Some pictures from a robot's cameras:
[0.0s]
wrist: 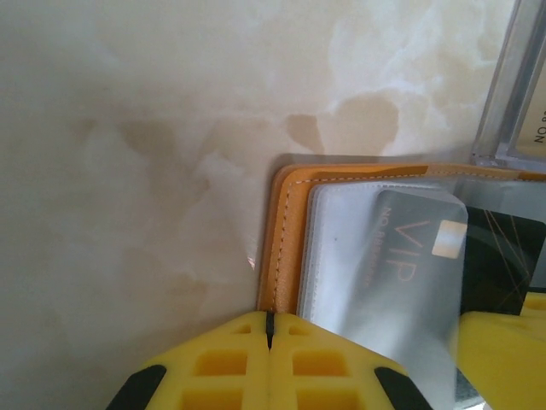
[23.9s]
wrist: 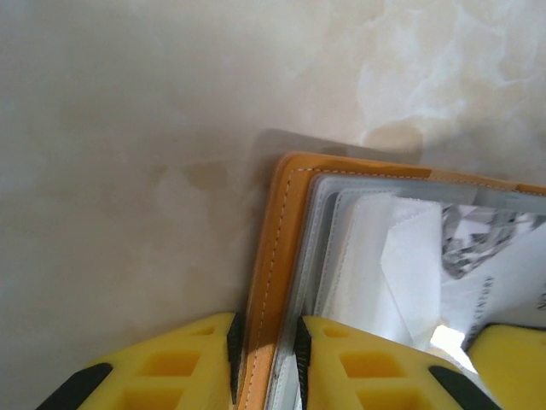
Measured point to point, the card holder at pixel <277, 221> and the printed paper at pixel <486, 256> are 3.6 inches apart.
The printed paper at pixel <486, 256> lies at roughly 4.9 inches from the camera.
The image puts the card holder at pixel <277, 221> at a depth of 3.2 inches.
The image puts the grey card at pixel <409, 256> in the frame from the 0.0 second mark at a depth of 4.0 inches.
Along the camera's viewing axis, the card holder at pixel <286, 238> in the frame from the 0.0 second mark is 3.4 inches out.
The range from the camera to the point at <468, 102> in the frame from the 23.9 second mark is 4.4 inches.
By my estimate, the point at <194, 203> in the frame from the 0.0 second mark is 2.9 inches from the camera.
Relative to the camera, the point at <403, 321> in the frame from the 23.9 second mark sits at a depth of 4.5 inches.
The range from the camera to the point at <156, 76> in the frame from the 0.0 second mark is 2.4 inches.
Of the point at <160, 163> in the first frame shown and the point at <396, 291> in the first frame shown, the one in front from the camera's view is the point at <160, 163> in the first frame shown.
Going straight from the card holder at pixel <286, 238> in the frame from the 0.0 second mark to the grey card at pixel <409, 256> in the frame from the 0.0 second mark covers 1.7 inches.
